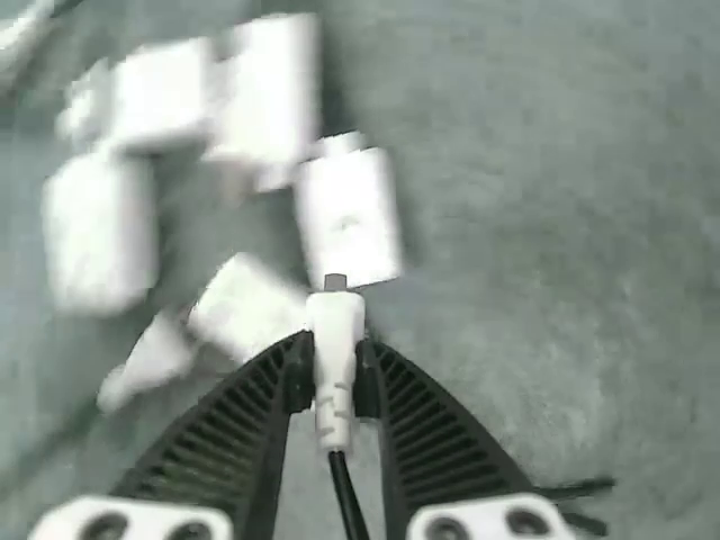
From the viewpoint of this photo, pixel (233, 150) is 0.196 m away.
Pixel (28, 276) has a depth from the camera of 0.219 m.
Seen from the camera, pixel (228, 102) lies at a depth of 0.196 m.
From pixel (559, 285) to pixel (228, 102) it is 0.149 m.
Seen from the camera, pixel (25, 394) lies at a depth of 0.222 m.
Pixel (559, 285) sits 0.205 m from the camera.
